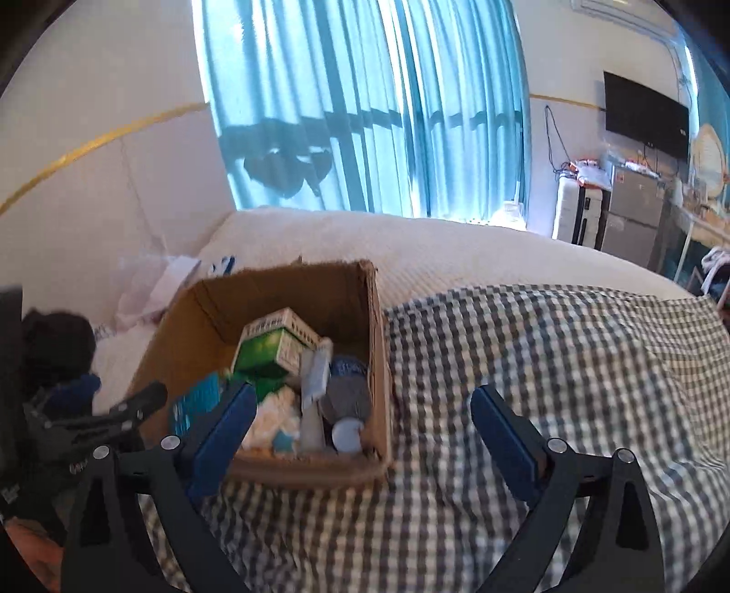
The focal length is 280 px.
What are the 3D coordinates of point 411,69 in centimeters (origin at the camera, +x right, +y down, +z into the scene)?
(35.1, -174.7, 151.4)

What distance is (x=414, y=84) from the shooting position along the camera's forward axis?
1593 millimetres

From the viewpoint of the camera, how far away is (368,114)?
4.847ft

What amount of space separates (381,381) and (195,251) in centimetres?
82.3

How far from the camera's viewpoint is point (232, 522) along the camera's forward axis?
235 millimetres

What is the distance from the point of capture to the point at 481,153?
68.54 inches

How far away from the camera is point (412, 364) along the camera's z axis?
362 millimetres

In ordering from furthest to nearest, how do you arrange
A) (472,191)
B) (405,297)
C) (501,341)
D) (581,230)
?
1. (472,191)
2. (581,230)
3. (405,297)
4. (501,341)

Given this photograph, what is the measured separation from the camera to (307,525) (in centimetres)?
23.2

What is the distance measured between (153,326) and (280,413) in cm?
45.7

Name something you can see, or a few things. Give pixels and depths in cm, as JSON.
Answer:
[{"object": "medicine box", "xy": [273, 346], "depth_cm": 30.9}, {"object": "cloth", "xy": [547, 346], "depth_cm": 26.9}]

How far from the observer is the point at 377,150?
165.8cm

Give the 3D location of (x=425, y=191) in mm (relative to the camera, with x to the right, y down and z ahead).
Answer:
(505, -942, 2154)

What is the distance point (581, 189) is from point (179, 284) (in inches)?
71.36

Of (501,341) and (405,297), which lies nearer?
(501,341)

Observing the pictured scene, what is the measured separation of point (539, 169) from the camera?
1.498 meters

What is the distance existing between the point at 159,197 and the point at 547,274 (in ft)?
3.206

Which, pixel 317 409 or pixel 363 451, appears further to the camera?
pixel 317 409
